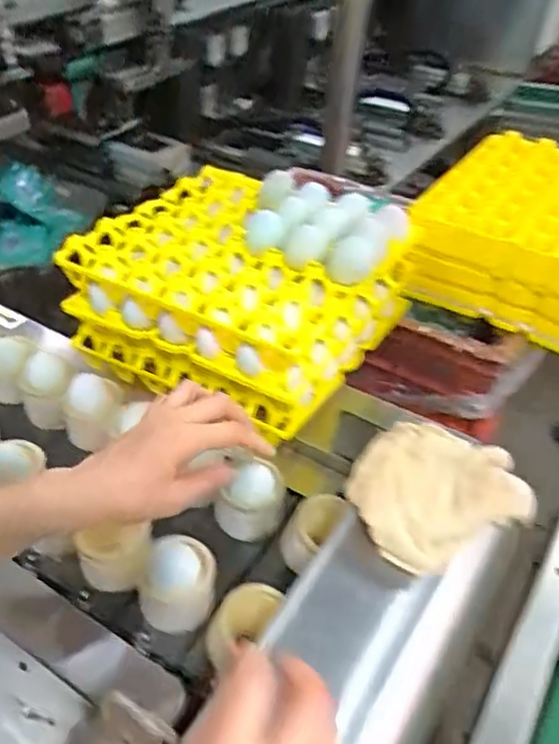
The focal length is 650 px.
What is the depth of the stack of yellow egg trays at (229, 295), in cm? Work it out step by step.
Edge pixels: (62, 304), (407, 304)
Physical span ≈ 38.5 cm
Span in the image = 407 − 62 = 345 px
Depth = focal length × physical span / span in the image = 650 × 38.5 / 345 = 72.5 cm
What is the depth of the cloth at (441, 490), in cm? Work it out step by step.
Edge pixels: (368, 536), (508, 452)
Physical span ≈ 13.1 cm
Span in the image = √((508 − 368)² + (536 − 452)²) = 163 px
Depth = focal length × physical span / span in the image = 650 × 13.1 / 163 = 52.2 cm
